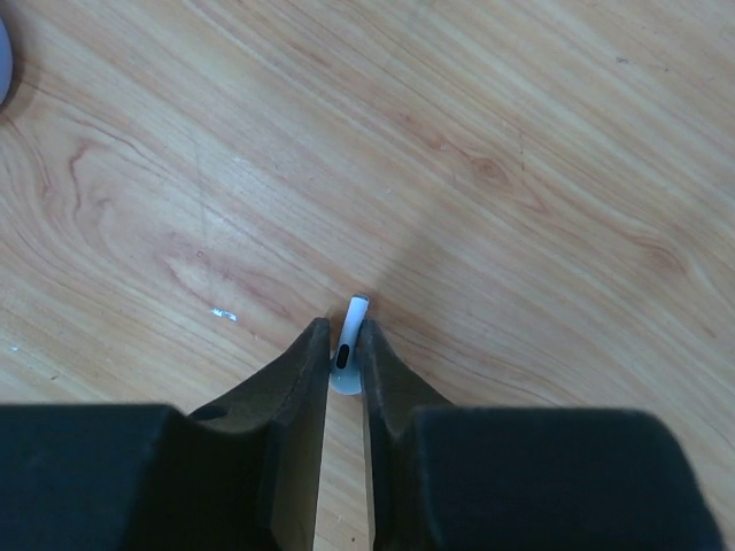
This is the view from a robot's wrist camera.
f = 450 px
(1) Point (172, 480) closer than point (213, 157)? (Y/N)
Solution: Y.
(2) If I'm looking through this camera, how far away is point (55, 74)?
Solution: 0.142 meters.
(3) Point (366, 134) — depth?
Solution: 0.141 meters.
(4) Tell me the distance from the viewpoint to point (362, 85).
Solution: 0.138 meters.
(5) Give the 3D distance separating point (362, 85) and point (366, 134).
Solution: 0.015 meters.
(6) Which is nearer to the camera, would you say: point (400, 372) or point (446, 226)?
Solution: Point (400, 372).
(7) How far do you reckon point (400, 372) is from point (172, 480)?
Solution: 0.066 meters.
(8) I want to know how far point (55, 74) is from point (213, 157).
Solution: 0.057 meters.
